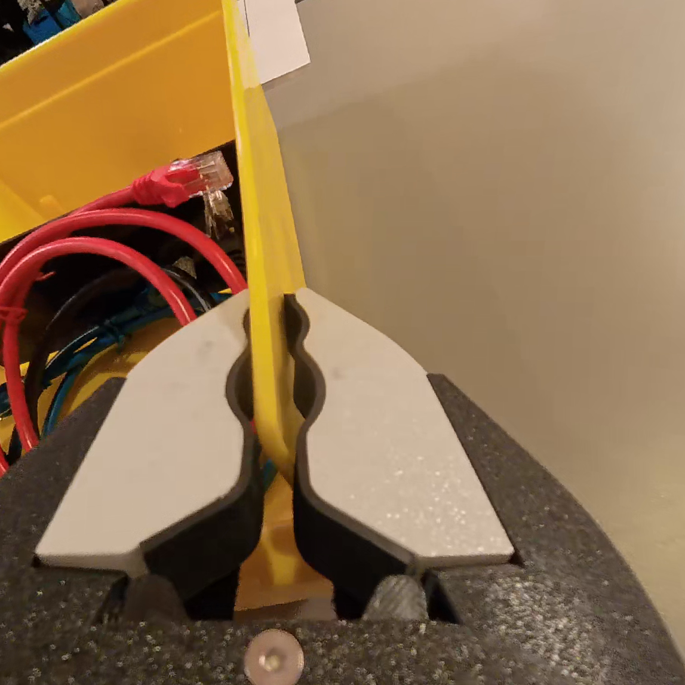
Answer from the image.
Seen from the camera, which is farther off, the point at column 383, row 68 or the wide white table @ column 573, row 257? point at column 383, row 68
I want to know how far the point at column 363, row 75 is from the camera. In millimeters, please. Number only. 322
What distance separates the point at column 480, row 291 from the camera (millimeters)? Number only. 210
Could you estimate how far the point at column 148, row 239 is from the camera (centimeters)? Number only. 19.9
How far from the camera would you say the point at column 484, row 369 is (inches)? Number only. 7.6
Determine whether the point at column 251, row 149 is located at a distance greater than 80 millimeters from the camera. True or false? true
